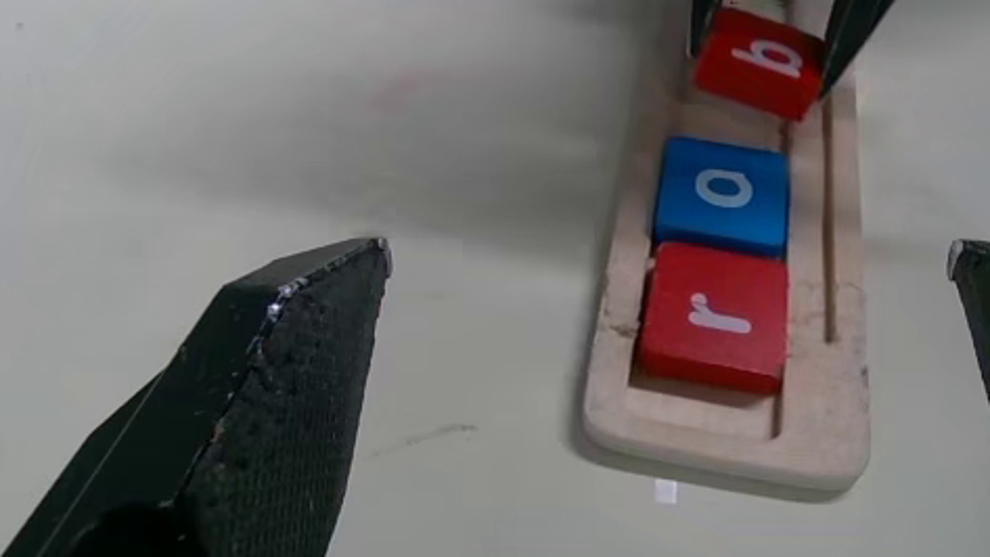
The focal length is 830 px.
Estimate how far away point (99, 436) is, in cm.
6.2
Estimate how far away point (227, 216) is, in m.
0.207
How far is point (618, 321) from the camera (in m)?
0.189
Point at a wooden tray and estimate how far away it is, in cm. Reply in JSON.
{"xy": [802, 436], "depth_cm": 17.5}
